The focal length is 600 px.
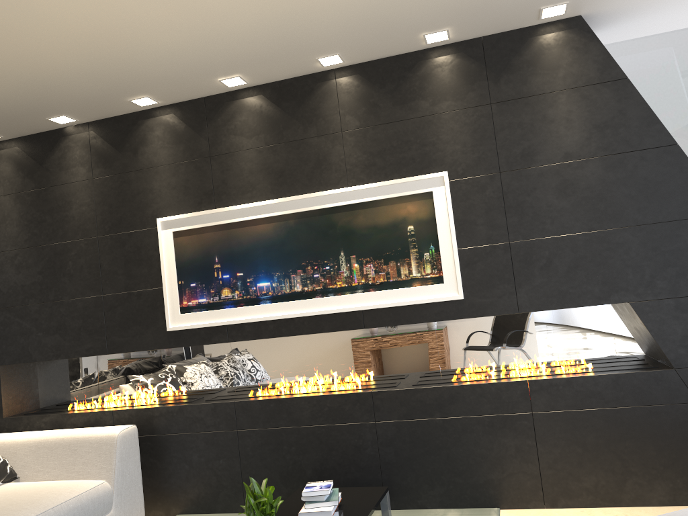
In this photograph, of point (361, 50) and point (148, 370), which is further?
point (148, 370)

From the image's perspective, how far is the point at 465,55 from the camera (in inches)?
148

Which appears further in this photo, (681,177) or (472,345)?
(472,345)

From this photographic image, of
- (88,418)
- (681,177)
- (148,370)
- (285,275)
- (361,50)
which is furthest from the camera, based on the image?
(148,370)

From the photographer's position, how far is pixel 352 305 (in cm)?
386

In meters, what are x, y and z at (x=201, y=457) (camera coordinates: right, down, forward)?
(-0.99, 1.38, 4.11)

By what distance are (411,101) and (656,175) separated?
152cm

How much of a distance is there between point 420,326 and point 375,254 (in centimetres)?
66

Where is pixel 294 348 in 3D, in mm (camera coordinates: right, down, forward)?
(-362, 662, 4365)

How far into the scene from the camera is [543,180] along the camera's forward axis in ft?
11.8

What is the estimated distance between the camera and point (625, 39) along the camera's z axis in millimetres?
4049

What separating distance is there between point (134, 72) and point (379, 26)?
153 cm

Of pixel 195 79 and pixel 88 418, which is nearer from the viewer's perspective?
pixel 195 79

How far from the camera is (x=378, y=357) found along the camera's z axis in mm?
4201

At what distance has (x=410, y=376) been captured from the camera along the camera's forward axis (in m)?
4.14

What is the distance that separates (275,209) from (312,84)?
88 centimetres

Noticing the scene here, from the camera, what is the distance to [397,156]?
384cm

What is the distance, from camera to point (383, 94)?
153 inches

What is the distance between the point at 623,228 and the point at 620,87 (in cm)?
84

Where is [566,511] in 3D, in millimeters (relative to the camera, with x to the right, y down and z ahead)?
(1290, 1469, 3450)

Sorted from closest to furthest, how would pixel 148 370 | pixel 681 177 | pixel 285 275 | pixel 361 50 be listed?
1. pixel 681 177
2. pixel 361 50
3. pixel 285 275
4. pixel 148 370

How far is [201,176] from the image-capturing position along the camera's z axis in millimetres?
4199

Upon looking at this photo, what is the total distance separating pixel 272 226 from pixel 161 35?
137 centimetres
